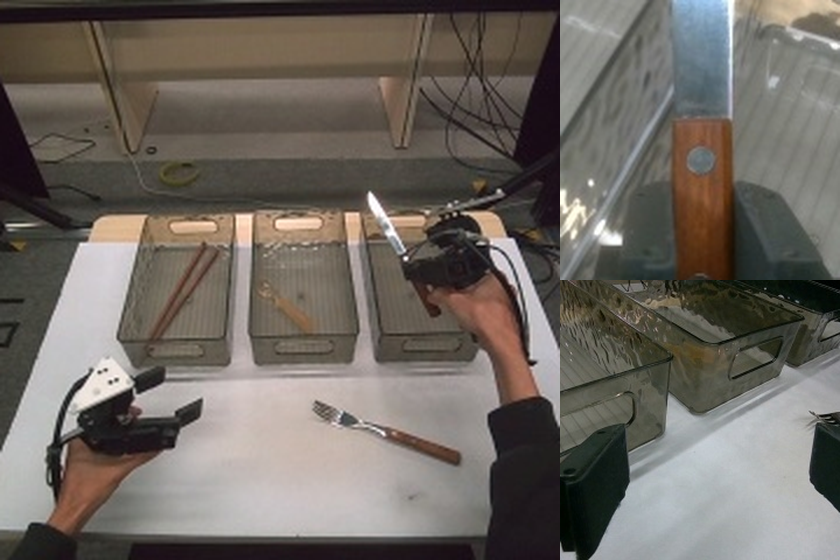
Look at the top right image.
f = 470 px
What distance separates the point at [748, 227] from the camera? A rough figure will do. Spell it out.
Eight centimetres.
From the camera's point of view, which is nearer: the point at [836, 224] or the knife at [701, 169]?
The knife at [701, 169].
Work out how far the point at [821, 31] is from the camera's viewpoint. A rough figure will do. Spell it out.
Thirty centimetres.
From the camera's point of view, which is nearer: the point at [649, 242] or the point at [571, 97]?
The point at [649, 242].
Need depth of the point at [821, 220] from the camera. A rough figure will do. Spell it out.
Twenty-four centimetres.
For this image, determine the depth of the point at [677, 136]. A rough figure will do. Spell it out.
Nine centimetres.
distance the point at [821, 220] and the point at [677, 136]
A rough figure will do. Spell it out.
Seventeen centimetres.
